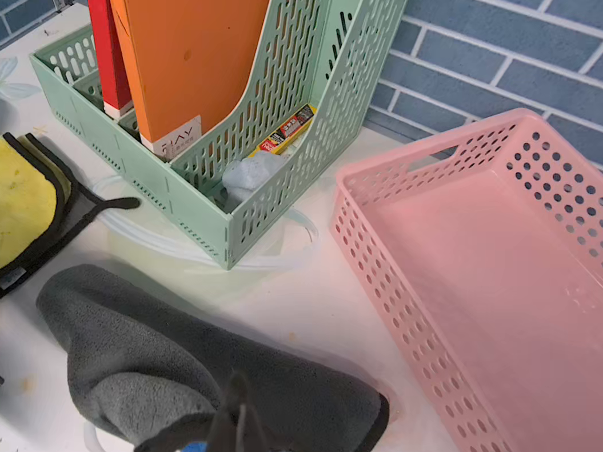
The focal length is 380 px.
How far back from the lens is the grey square dishcloth located at (176, 369), in millimeters? Leave out the unit.

291

Measure how much further back pixel (594, 291) is relative to pixel (396, 326). Report lengths in millimeters. Leave out the unit.

83

Which of pixel (343, 116) and pixel (88, 439) is at the greater distance from the camera?

pixel (343, 116)

In this picture, how far from the camera is the mint-green slotted file rack located at (378, 43), in millimeters? Leave out the unit.

401

